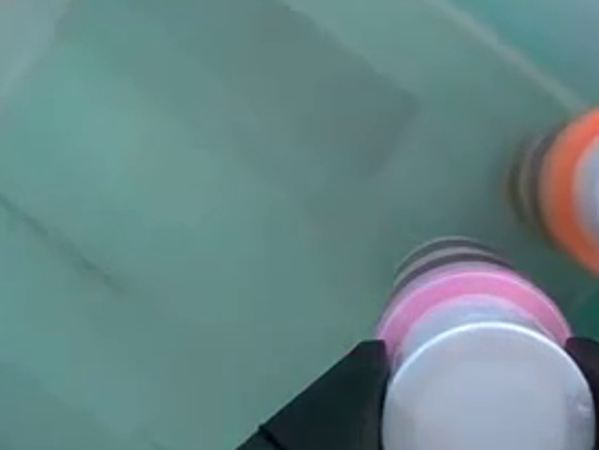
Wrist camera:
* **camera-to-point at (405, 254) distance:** 203 millimetres
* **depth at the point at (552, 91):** 193 millimetres
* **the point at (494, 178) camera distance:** 198 millimetres
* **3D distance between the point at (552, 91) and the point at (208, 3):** 100 millimetres
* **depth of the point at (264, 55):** 207 millimetres
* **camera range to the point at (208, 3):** 208 millimetres
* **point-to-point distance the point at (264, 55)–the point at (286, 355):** 87 millimetres
